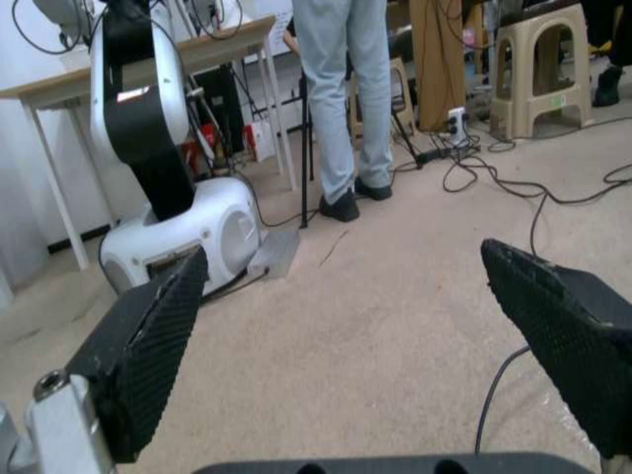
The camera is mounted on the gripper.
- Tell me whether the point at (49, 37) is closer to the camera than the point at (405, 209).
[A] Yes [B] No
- B
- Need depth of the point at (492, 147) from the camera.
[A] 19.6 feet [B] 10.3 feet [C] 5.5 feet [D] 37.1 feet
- C
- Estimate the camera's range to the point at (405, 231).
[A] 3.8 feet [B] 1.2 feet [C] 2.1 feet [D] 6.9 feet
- A
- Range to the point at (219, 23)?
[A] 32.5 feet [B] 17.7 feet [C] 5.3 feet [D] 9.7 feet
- C
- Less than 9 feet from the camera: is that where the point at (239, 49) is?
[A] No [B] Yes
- B
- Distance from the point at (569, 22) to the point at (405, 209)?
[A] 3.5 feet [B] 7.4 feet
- A
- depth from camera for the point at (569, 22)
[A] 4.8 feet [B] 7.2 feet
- A
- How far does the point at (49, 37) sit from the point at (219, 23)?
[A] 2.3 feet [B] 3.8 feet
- B
